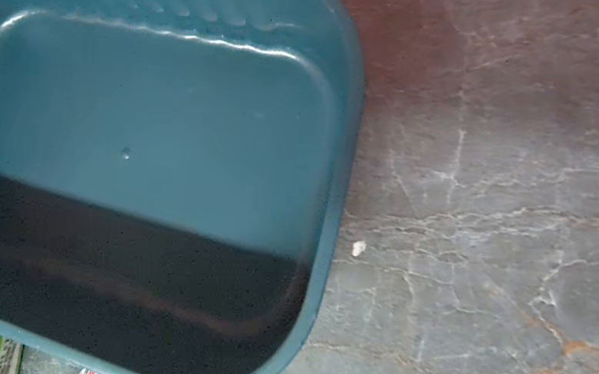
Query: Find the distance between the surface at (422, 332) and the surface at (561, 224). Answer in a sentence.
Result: Measured in 3D, the distance from the surface at (422, 332) to the surface at (561, 224) is 74 mm.
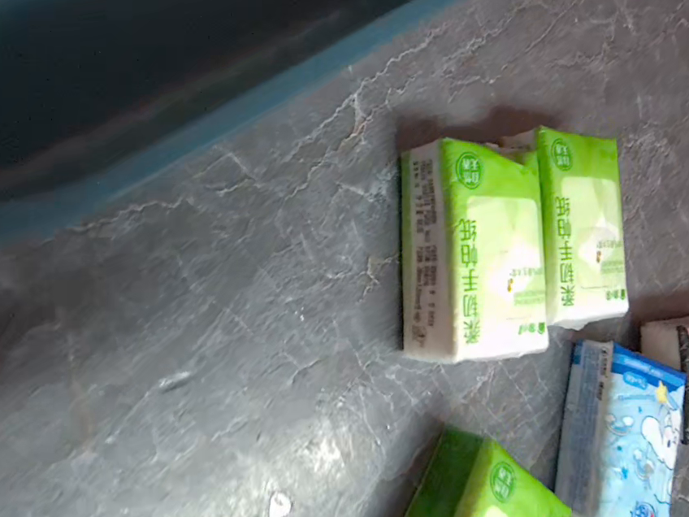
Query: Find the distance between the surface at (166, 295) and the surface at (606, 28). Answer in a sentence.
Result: Measured in 3D, the distance from the surface at (166, 295) to the surface at (606, 28) is 264 mm.
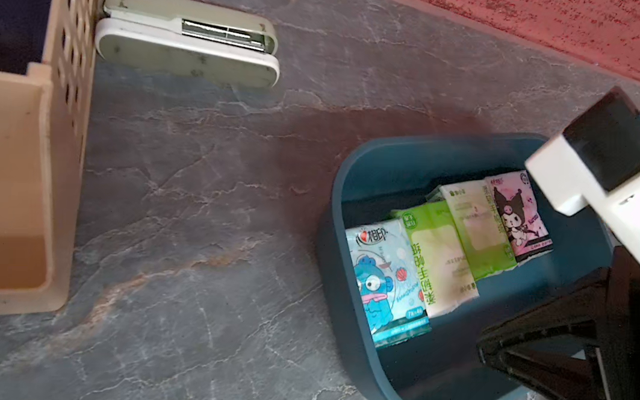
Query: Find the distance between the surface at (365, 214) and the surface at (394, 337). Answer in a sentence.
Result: Measured in 3D, the distance from the surface at (365, 214) to the surface at (394, 337) is 88 mm.
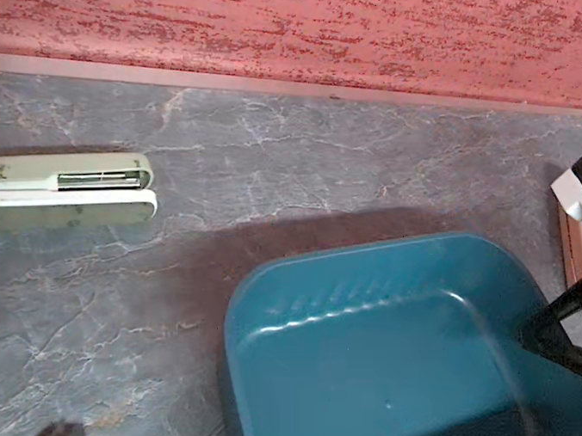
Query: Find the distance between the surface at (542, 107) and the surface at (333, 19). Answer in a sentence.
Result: Measured in 3D, the distance from the surface at (542, 107) to the surface at (333, 19) is 345 mm.
